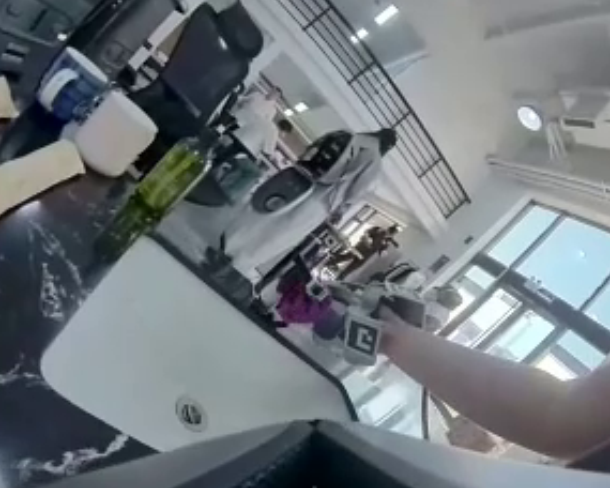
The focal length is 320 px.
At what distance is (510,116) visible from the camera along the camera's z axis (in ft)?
17.370

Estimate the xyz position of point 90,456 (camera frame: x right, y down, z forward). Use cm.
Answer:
(-11.7, 11.4, 13.5)

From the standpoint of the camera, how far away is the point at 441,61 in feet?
15.961

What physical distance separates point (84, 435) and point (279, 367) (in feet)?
1.282

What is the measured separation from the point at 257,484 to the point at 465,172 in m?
6.790

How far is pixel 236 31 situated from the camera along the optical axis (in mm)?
1392

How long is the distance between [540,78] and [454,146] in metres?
1.934

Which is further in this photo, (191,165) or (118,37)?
(118,37)

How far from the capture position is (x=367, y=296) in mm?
483

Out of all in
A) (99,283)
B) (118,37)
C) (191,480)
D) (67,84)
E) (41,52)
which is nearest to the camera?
(191,480)

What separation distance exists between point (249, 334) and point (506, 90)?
21.688ft

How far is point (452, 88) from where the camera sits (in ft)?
16.784

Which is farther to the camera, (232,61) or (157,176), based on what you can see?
(232,61)

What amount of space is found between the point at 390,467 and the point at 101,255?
31.1 cm

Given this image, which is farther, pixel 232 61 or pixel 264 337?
pixel 232 61

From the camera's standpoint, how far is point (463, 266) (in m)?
5.212

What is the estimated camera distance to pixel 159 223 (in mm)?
469

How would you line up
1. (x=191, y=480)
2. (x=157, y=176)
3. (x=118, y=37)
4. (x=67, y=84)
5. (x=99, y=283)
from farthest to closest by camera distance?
1. (x=118, y=37)
2. (x=157, y=176)
3. (x=67, y=84)
4. (x=99, y=283)
5. (x=191, y=480)

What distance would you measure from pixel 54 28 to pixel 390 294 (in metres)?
1.281

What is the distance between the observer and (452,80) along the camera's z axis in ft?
16.512

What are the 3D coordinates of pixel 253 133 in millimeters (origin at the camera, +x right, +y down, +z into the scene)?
(-602, -1298, 3681)

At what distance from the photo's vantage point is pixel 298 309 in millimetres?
513

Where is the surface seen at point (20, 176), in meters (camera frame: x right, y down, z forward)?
(-0.238, -0.060, 0.219)
